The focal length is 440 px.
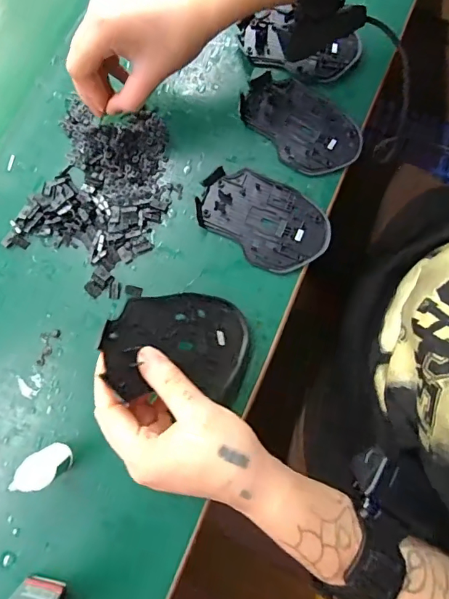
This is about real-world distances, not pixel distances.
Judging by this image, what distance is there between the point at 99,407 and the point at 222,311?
112 millimetres

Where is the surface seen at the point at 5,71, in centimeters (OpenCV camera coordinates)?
(-21.3, -22.1, 39.6)

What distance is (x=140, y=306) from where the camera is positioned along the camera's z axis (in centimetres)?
32.2

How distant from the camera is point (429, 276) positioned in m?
0.378

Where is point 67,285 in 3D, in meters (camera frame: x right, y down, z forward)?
(-0.133, -0.014, 0.375)

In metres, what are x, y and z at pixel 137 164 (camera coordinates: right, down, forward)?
(-0.079, -0.122, 0.381)

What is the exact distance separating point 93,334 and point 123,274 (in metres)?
0.053

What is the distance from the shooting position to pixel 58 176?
381 mm

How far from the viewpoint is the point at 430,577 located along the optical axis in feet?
1.100

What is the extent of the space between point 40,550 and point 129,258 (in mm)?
222

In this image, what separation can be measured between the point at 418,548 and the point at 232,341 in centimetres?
19.8

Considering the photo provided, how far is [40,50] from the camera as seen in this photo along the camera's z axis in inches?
15.65

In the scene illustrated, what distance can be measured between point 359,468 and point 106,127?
35.0cm

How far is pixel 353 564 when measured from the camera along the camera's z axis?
0.320m

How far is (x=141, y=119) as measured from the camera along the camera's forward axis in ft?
1.267

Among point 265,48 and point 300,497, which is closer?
point 300,497

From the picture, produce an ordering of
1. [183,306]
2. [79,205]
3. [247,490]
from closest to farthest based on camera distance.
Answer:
[247,490], [183,306], [79,205]

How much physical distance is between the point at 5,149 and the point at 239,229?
227 millimetres

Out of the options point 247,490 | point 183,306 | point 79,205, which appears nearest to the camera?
point 247,490

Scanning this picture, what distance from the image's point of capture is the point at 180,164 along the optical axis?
386 mm

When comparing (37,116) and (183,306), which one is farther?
(37,116)

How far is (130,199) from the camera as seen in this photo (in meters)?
0.378
